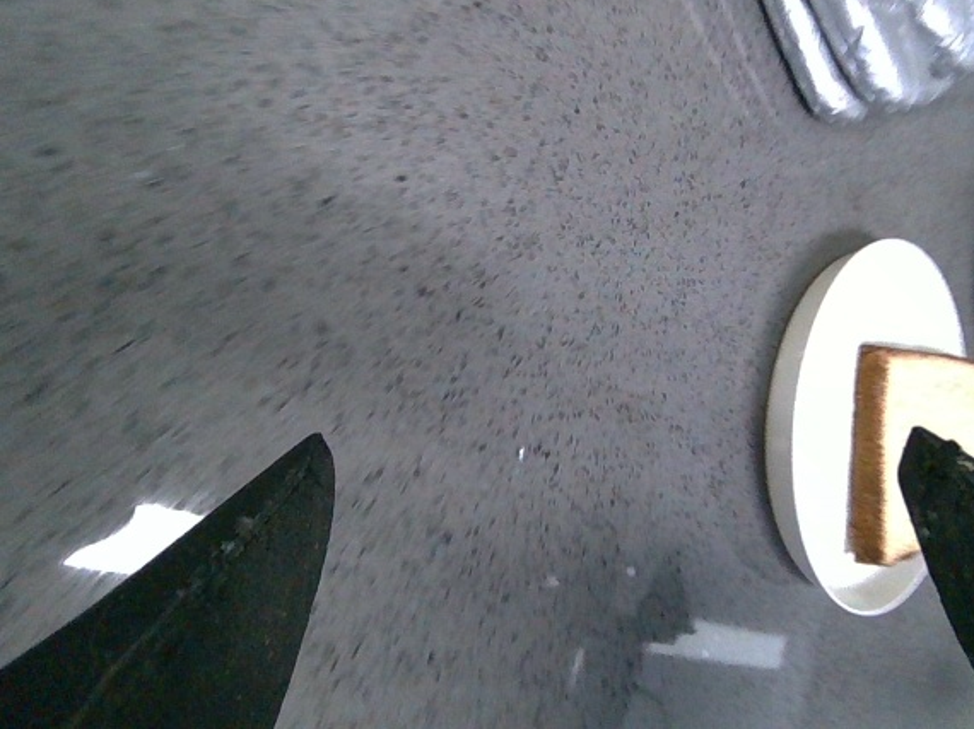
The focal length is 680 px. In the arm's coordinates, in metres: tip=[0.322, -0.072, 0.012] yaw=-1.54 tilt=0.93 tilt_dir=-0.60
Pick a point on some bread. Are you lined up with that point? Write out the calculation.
Bread: pixel (950, 396)
Spot straight below the gripper: (342, 446)
Error right in the image: about 0.303 m
Error up in the image: about 0.031 m
Image right, in the arm's axes = (cos(yaw), sin(yaw)) = (cos(-1.54), sin(-1.54)) = (0.031, -1.000)
Image up, in the arm's axes = (-sin(yaw), cos(yaw)) = (1.000, 0.031)
Move = error right * image right + error up * image up = 0.303 * (0.031, -1.000) + 0.031 * (1.000, 0.031) = (0.040, -0.302) m
Target = tip + move = (0.322, -0.072) + (0.040, -0.302) = (0.362, -0.374) m
Length of the move = sqrt(0.040^2 + (-0.302)^2) = 0.305 m
Lined up (within 0.02 m)? 0.305 >= 0.02, so no
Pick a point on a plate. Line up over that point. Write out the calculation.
Plate: pixel (885, 294)
Spot straight below the gripper: (342, 446)
Error right in the image: about 0.292 m
Error up in the image: about 0.086 m
Image right, in the arm's axes = (cos(yaw), sin(yaw)) = (cos(-1.54), sin(-1.54)) = (0.031, -1.000)
Image up, in the arm's axes = (-sin(yaw), cos(yaw)) = (1.000, 0.031)
Move = error right * image right + error up * image up = 0.292 * (0.031, -1.000) + 0.086 * (1.000, 0.031) = (0.095, -0.289) m
Target = tip + move = (0.322, -0.072) + (0.095, -0.289) = (0.417, -0.361) m
Length of the move = sqrt(0.095^2 + (-0.289)^2) = 0.304 m
Lined up already (within 0.02 m)? 0.304 >= 0.02, so no
